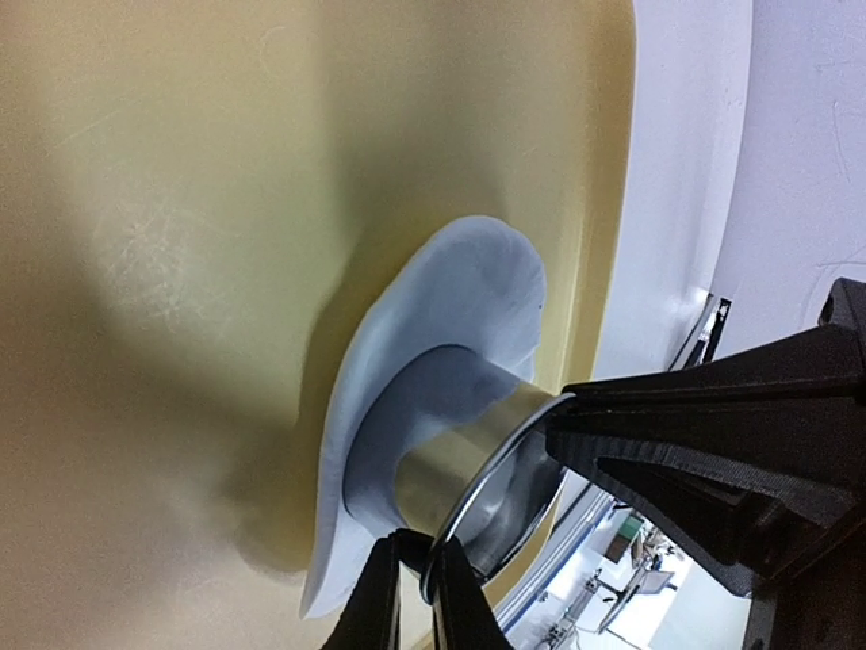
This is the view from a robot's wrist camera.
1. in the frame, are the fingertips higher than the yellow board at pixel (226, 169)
No
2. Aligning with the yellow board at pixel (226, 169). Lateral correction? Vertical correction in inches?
Left: 1.1 inches; up: 3.2 inches
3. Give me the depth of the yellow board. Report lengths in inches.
2.3 inches
